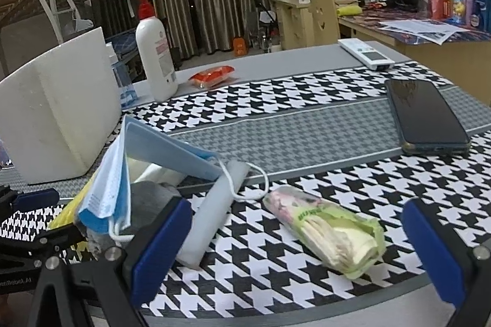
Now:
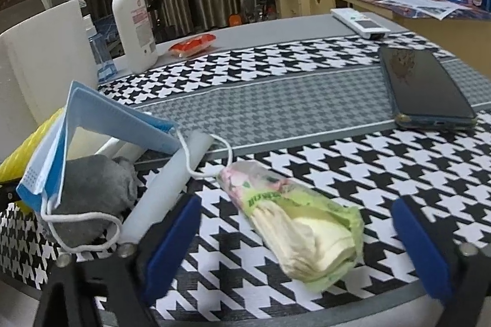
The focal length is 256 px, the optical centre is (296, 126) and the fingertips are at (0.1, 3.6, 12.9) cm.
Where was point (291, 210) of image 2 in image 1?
[330, 221]
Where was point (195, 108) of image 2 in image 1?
[226, 138]
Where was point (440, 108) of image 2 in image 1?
[439, 135]
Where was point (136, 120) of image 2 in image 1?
[183, 150]
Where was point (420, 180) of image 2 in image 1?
[424, 197]
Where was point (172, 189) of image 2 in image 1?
[220, 210]
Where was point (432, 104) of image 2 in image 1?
[432, 132]
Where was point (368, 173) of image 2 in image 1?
[382, 192]
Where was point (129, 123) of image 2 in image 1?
[178, 154]
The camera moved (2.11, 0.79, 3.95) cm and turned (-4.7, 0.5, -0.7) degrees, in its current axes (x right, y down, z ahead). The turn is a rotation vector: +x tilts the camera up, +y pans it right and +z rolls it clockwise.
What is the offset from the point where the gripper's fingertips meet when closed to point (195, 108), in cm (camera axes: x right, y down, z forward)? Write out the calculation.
In image 1: (226, 138)
Lens distortion: too large to triangulate
Estimated depth ~ 24.6 cm
Right of the camera ~ -10.3 cm
Down from the camera ~ -1.8 cm
Offset = (right, down, depth) - fingertips = (-10.3, -1.8, 24.6) - (0.1, 3.6, 12.9) = (-10.4, -5.4, 11.7) cm
Would closing now pinch that exact spot? no
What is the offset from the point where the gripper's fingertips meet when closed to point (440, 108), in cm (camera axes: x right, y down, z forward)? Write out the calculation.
In image 1: (439, 135)
Lens distortion: too large to triangulate
Estimated depth ~ 19.1 cm
Right of the camera ~ 12.1 cm
Down from the camera ~ -1.5 cm
Offset = (right, down, depth) - fingertips = (12.1, -1.5, 19.1) - (0.1, 3.6, 12.9) = (12.0, -5.1, 6.2) cm
Would closing now pinch that exact spot? no
